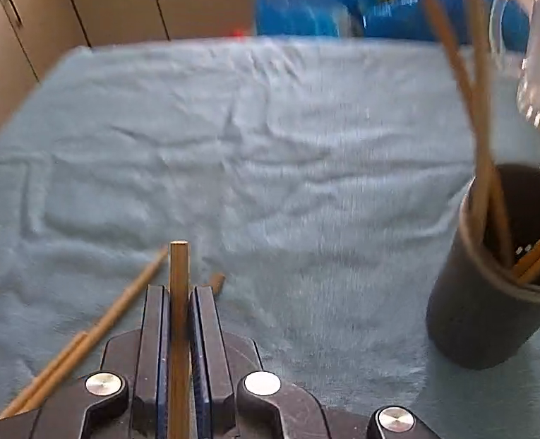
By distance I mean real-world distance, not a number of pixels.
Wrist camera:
The distance of the spot at <371, 202> from the spot at <265, 65> is about 9.0 inches.
Measured from the camera, the spot at <371, 202> is 13.1 inches away.
In the comparison between the spot at <92, 111> and the spot at <296, 282>, the closer to the camera is the spot at <296, 282>.
Seen from the camera, the spot at <82, 120> lies at a depth of 17.2 inches.
The vector from the spot at <92, 111> to the spot at <513, 268> has a length of 17.1 inches.
